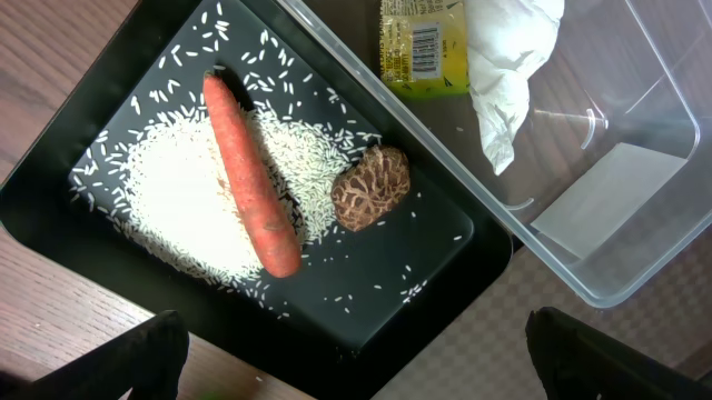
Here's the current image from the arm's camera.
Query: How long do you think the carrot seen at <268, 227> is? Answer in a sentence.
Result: It's 13.2 centimeters long.
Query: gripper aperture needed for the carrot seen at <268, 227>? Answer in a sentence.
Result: That'd be about 2.3 centimeters.
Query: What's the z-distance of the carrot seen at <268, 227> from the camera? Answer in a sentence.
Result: It's about 22.9 centimeters away.
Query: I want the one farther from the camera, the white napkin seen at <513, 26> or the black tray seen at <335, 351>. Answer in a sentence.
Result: I'd go with the black tray.
